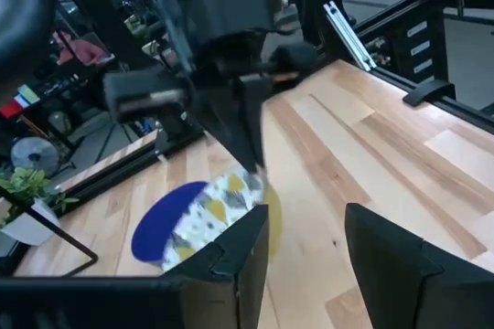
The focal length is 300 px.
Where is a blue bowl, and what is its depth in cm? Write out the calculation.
Position in the image: (162, 217)
Opposite edges: (139, 259), (184, 185)
Span in the image = √((184 − 139)² + (259 − 185)²) = 87 px
True span ≈ 10.8 cm
Distance from the camera = focal length × true span ÷ span in the image = 300 × 10.8 ÷ 87 = 37.2 cm
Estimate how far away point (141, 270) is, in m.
0.384
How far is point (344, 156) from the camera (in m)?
0.380
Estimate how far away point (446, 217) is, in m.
0.260
